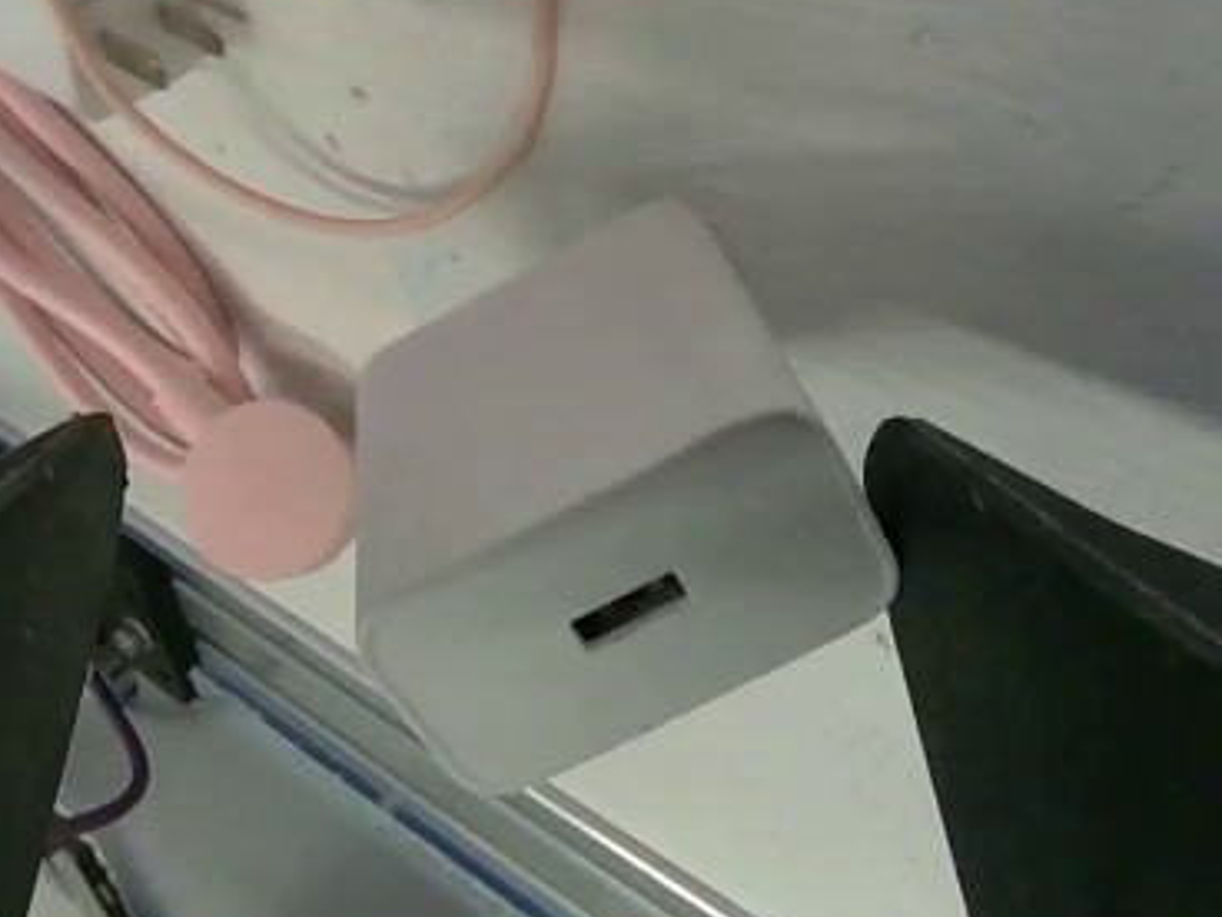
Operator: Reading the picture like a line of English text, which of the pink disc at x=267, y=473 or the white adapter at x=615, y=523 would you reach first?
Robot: the pink disc
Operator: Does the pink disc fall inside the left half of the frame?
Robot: yes
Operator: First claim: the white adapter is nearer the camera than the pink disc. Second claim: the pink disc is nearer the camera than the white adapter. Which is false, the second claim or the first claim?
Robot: the second claim
